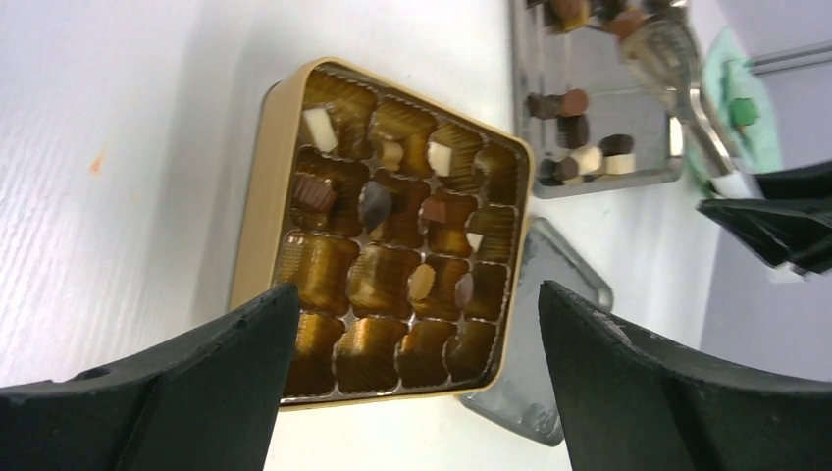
- With the gold tin at (389,345) as the goal, is the required motion of the silver tray at (561,61) to the left or to the right in the image?
= left
- Relative to the gold tin at (389,345), where is the chocolate at (313,195) along the camera's left/right, up/down and forward/back axes? Measure in centimetres. Count left and down and forward as positive.
= 4.0, -9.2, -2.9
- which direction in depth does the silver tray at (561,61) travel to get to the gold tin at (389,345): farther from the camera or closer to it?
= closer
- To get to the silver tray at (561,61), what vertical direction in the photo does the gold tin at (389,345) need to move in?
= up
